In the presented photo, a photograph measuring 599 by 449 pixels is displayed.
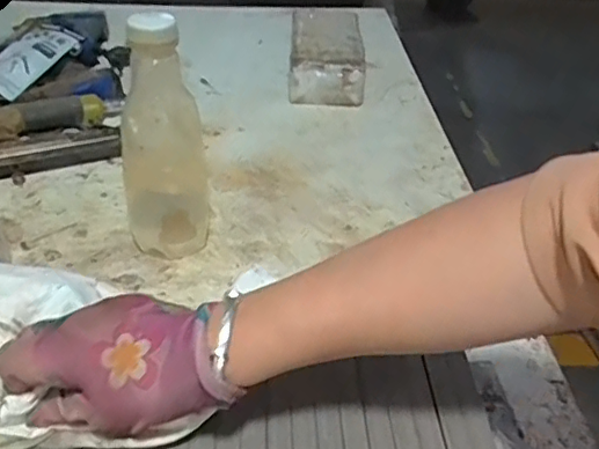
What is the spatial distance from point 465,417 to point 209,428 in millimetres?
159

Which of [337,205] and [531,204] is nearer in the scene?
[531,204]

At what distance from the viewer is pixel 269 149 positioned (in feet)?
2.665

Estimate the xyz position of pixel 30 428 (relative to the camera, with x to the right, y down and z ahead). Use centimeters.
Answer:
(-15.6, 11.9, 37.8)

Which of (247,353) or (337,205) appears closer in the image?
(247,353)

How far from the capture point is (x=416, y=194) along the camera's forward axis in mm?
757

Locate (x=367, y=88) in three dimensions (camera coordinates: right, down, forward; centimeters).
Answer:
(10.0, -19.8, 93.8)

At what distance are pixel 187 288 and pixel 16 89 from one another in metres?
0.419

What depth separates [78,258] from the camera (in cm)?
62.8

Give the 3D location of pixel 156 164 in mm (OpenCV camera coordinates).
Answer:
(-126, -53, 575)

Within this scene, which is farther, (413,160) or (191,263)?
(413,160)

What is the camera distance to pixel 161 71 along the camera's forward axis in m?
0.539

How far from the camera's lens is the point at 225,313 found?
1.147 feet

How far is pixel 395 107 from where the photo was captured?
35.94 inches

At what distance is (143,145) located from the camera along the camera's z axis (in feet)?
1.852

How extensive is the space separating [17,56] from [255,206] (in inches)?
16.29

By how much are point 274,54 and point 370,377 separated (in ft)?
2.335

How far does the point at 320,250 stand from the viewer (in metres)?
0.650

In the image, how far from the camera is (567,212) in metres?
0.278

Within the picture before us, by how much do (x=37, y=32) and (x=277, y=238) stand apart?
0.495 m

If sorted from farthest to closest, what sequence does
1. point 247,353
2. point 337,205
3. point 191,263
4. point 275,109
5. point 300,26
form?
point 300,26 → point 275,109 → point 337,205 → point 191,263 → point 247,353

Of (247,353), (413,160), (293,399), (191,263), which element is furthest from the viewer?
(413,160)

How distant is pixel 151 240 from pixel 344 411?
28.8 cm
